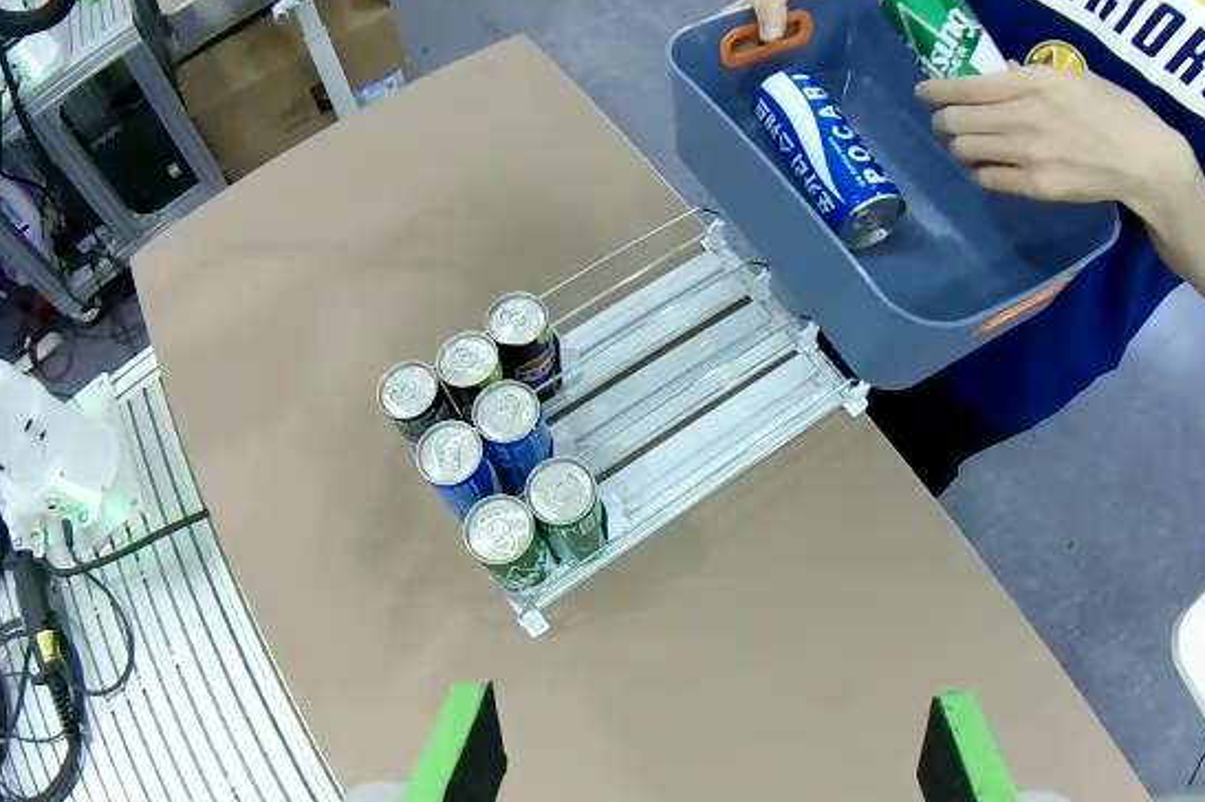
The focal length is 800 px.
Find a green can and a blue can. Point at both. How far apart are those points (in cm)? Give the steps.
Green can: at (560, 490), depth ≈ 56.9 cm
Blue can: at (820, 148), depth ≈ 54.7 cm
Offset in the image plane ≈ 31.5 cm
Depth offset = 56.9 − 54.7 = 2.2 cm
Straight-line distance = √(offset in the image plane² + depth offset²) = √(31.5² + 2.2²) = 31.6 cm
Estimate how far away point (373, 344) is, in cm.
76.0
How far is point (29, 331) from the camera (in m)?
1.685
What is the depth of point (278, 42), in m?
1.603
